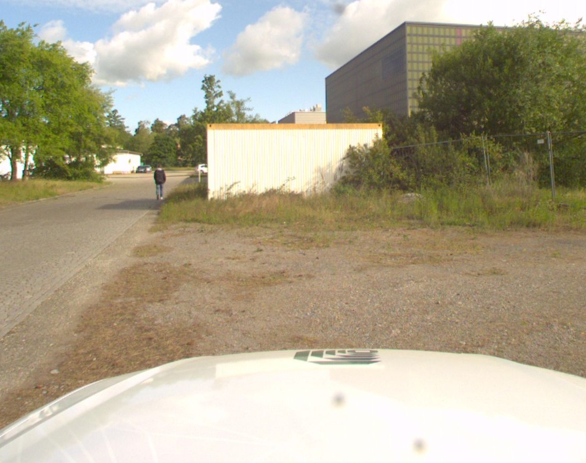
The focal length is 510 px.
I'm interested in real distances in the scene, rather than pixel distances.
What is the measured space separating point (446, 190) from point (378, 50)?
2589cm

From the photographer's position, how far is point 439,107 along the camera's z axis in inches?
809

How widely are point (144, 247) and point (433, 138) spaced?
1138 cm

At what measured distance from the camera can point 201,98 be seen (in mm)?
71785

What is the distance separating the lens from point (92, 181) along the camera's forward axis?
4200 cm

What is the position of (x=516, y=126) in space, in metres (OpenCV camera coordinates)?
(8.40, -3.85, 18.38)

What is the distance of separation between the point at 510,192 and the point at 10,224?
561 inches

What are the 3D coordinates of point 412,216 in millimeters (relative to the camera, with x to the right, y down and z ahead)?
(3081, -398, 13006)

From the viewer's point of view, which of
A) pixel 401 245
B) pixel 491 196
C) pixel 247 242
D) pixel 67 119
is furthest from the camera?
pixel 67 119

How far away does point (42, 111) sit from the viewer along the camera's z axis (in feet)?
107

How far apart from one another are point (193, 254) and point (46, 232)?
5563mm

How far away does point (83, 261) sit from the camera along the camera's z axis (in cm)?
849

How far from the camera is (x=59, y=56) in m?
33.5

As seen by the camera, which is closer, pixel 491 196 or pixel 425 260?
pixel 425 260

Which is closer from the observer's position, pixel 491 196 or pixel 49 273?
pixel 49 273

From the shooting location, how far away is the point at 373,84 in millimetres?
39195

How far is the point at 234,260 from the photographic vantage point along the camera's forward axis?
8036mm

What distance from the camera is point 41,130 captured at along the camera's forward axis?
32.6m

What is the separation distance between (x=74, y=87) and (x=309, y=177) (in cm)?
2330

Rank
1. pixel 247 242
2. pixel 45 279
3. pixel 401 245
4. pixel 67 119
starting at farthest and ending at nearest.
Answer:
pixel 67 119 > pixel 247 242 > pixel 401 245 > pixel 45 279

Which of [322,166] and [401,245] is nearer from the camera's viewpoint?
[401,245]

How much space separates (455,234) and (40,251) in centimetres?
764

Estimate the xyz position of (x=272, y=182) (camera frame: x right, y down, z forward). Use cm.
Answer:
(-65, -168, 1757)
